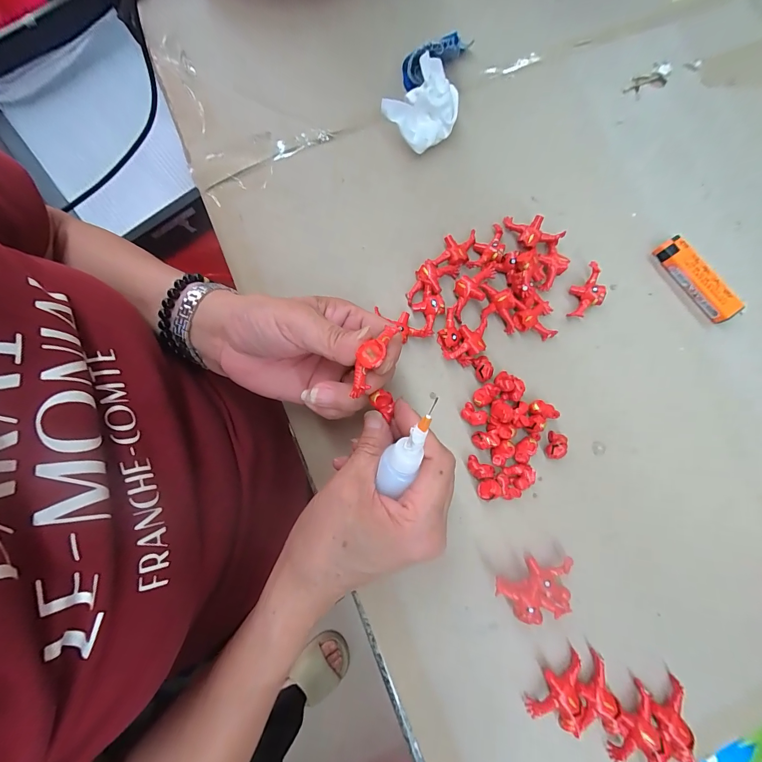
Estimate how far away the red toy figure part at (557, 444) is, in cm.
27.4
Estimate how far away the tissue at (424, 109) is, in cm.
30.3
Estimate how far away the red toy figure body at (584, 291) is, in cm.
29.6
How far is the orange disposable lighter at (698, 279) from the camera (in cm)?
30.3
